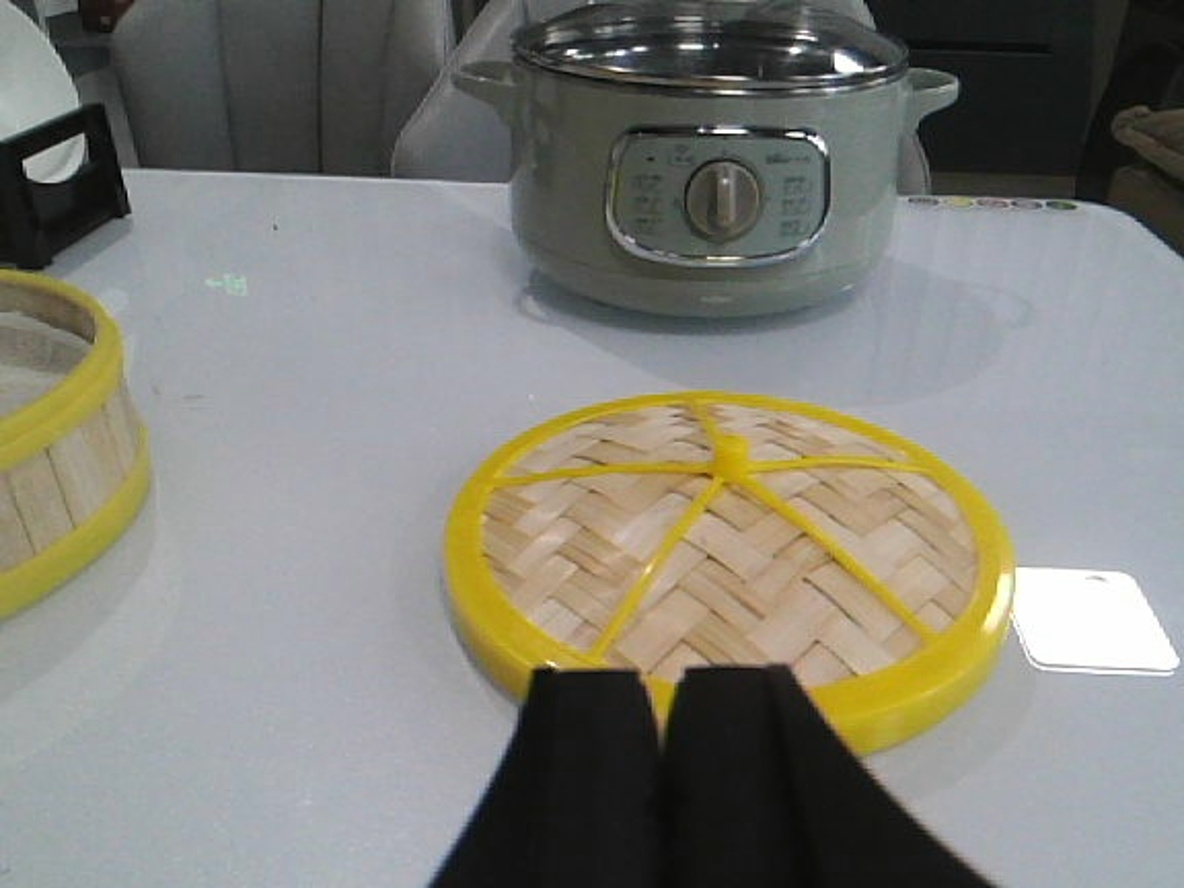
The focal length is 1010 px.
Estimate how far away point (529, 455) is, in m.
0.436
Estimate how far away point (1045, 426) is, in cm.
52.1
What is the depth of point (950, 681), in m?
0.330
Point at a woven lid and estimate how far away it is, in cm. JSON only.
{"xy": [660, 535], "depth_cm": 36.4}
